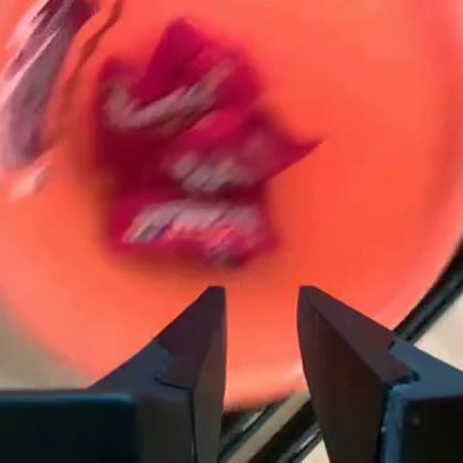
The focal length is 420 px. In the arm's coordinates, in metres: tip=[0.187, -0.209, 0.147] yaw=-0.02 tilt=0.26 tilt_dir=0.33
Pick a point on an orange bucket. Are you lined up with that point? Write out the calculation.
Orange bucket: at (369, 64)
Spot straight below the gripper: (207, 225)
Gap right in the image ~ 0.066 m
Gap up in the image ~ 0.067 m
Image right, in the arm's axes = (cos(yaw), sin(yaw)) = (cos(-0.02), sin(-0.02)) = (1.000, -0.020)
Image up, in the arm's axes = (-sin(yaw), cos(yaw)) = (0.020, 1.000)
Move = gap right * image right + gap up * image up = 0.066 * (1.000, -0.020) + 0.067 * (0.020, 1.000) = (0.067, 0.066) m
Target = tip + move = (0.187, -0.209) + (0.067, 0.066) = (0.254, -0.143) m
Length of the move = sqrt(0.067**2 + 0.066**2) = 0.094 m
Lined up (within 0.02 m)? 0.094 >= 0.02, so no
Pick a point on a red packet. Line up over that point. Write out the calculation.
Red packet: at (166, 224)
Spot straight below the gripper: (207, 225)
Gap right in the image ~ -0.018 m
Gap up in the image ~ 0.002 m
Image right, in the arm's axes = (cos(yaw), sin(yaw)) = (cos(-0.02), sin(-0.02)) = (1.000, -0.020)
Image up, in the arm's axes = (-sin(yaw), cos(yaw)) = (0.020, 1.000)
Move = gap right * image right + gap up * image up = -0.018 * (1.000, -0.020) + 0.002 * (0.020, 1.000) = (-0.018, 0.002) m
Target = tip + move = (0.187, -0.209) + (-0.018, 0.002) = (0.169, -0.207) m
Length of the move = sqrt((-0.018)**2 + 0.002**2) = 0.018 m
Lined up before moving (within 0.02 m)? 0.018 < 0.02, so yes
